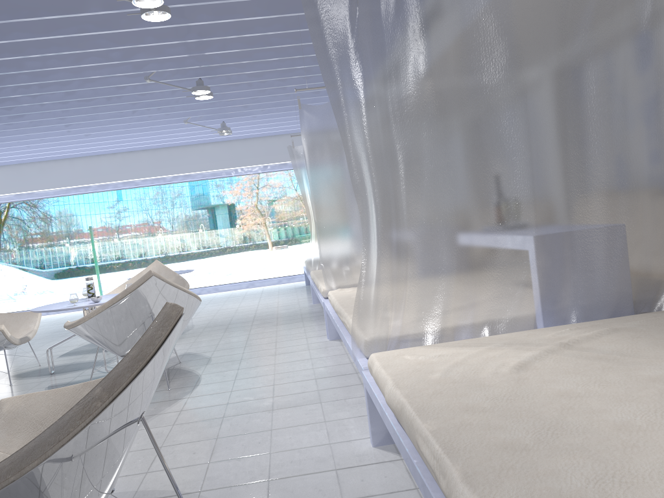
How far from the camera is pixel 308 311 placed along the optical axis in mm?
6170

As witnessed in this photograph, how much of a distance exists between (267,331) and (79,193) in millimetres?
5613

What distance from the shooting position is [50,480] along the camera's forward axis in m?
1.20

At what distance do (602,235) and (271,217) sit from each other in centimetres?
913

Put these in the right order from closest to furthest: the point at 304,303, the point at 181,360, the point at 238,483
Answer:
the point at 238,483
the point at 181,360
the point at 304,303

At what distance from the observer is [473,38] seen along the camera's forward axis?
7.72 ft

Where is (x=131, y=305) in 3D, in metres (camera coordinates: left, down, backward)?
(1.26, 0.35, -3.60)

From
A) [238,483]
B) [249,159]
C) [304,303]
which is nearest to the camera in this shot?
[238,483]

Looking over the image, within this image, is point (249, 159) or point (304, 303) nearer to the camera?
point (304, 303)

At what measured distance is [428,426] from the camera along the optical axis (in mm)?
1376

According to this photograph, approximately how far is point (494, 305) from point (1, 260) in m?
10.9

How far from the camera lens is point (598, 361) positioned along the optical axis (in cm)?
171

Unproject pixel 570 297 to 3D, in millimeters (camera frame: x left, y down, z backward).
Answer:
(-1011, 205, -2439)

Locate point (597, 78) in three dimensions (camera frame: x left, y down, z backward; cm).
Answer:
(-110, -71, -238)

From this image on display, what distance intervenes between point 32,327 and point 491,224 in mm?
4119

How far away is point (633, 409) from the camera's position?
132 cm

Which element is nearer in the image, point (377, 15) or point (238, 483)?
point (238, 483)

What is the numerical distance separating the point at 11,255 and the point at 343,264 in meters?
8.77

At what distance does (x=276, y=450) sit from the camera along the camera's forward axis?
2.39 meters

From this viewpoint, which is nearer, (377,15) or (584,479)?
(584,479)

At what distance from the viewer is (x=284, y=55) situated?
5.23 m

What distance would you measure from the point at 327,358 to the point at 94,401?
275 centimetres

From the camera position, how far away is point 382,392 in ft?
6.08
